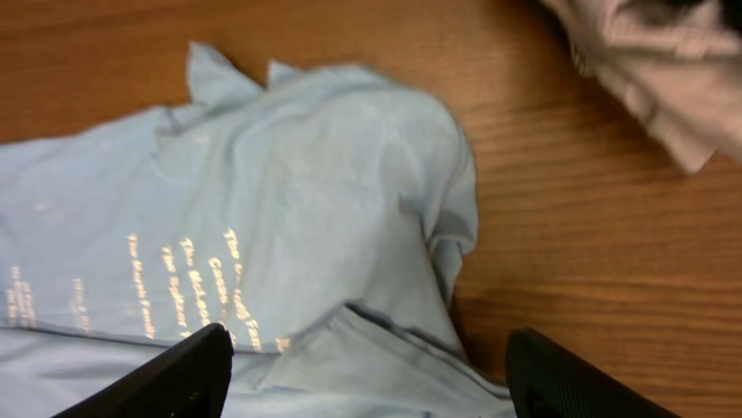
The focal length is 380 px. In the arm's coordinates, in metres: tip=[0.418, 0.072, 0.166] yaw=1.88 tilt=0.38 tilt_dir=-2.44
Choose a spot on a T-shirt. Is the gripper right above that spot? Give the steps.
T-shirt: pixel (259, 209)
Going straight down, the gripper lands at: (405, 240)
Error right in the picture ≈ -0.111 m
Error up in the picture ≈ 0.019 m
Picture right, in the arm's axes = (cos(yaw), sin(yaw)) = (cos(1.88), sin(1.88)) = (-0.304, 0.953)
Picture up, in the arm's axes = (-sin(yaw), cos(yaw)) = (-0.953, -0.304)
Move = error right · picture right + error up · picture up = -0.111 · (-0.304, 0.953) + 0.019 · (-0.953, -0.304) = (0.016, -0.112) m
Target = tip + move = (0.418, 0.072) + (0.016, -0.112) = (0.434, -0.040) m
Length of the move = √(0.016² + (-0.112)²) = 0.113 m
Lined up (within 0.02 m)? 0.113 ≥ 0.02, so no
